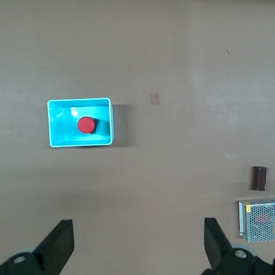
The camera is separated from the cyan tray at (56, 123) by 54.8 cm.
In this image, the depth of the spot at (208, 54) is roughly 56.6 cm.
The distance from the camera to the spot at (202, 20) is 56.3 cm.
The z-distance from the camera to the spot at (56, 31) is 58.5 cm.
